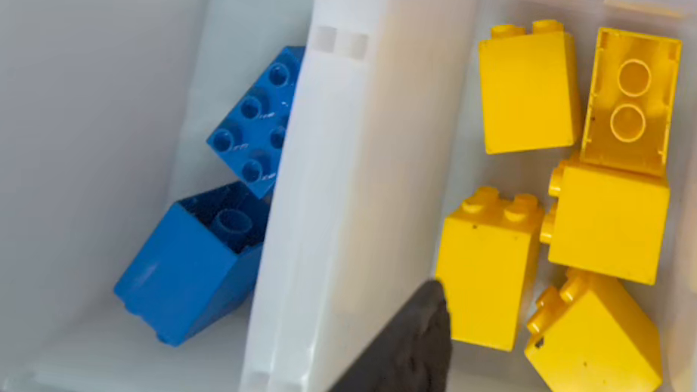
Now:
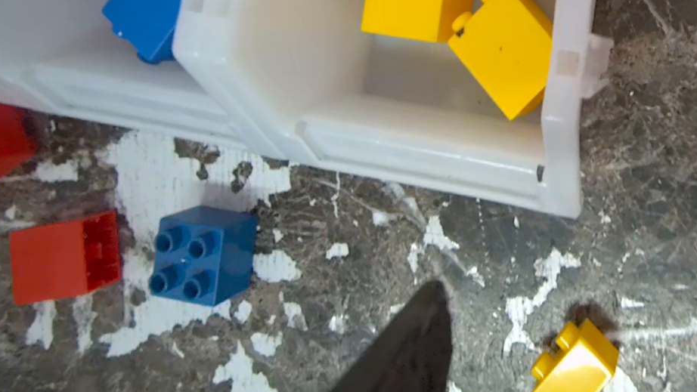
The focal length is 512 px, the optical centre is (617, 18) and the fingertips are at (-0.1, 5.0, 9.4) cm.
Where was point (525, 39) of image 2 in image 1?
[612, 354]
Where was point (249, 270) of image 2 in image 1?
out of view
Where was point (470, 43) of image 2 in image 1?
[551, 356]
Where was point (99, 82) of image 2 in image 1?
[111, 390]
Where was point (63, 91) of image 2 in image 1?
out of view
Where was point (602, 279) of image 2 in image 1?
out of view
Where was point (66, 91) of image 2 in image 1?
out of view
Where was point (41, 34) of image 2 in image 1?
[41, 320]
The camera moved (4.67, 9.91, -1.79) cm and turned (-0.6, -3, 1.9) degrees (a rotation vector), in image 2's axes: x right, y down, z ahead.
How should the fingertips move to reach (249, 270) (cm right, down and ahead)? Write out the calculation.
Match in image 1: out of view, so can't triangulate
Estimated depth ≈ 23.5 cm
Right of the camera ≈ -17.0 cm
Down from the camera ≈ 10.9 cm
From the fingertips = (right, down, depth) − fingertips = (-17.0, 10.9, 23.5) − (-0.1, 5.0, 9.4) = (-16.9, 5.9, 14.1) cm
Between the fingers? no
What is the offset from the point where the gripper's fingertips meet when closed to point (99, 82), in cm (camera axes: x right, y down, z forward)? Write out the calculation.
Match in image 1: (111, 390)
Lens distortion: small
Without the rotation = (111, 390) rotated by (0.6, 3, -1.9) degrees = (176, 380)
Shift in y = 380 − 82 = 298 px
Pixels from centre = 380 − 18 = 362 px
Depth = (focal length × move down − pixels from centre × move ahead) / shift = (512 × 9.91 − 362 × (-1.79)) / 298 = (5073.92 − (-647.98)) / 298 = 5721.9 / 298 = 19.2 cm
Right of the camera ≈ -19.6 cm
Down from the camera ≈ 2.3 cm
From the fingertips = (right, down, depth) − fingertips = (-19.6, 2.3, 19.2) − (-0.1, 5.0, 9.4) = (-19.5, -2.7, 9.8) cm
Between the fingers? no
